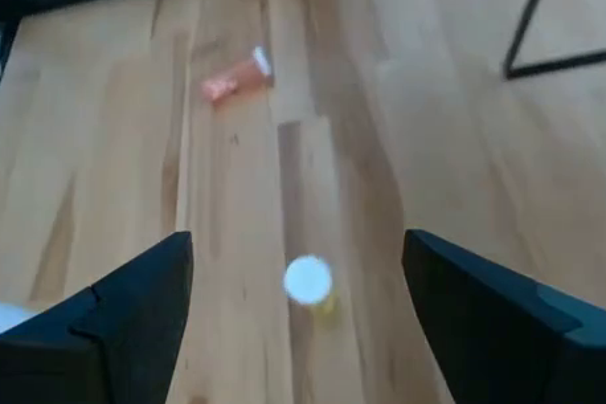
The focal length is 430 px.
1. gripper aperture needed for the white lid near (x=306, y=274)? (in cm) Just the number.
2.6
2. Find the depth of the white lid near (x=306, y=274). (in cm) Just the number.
24.2
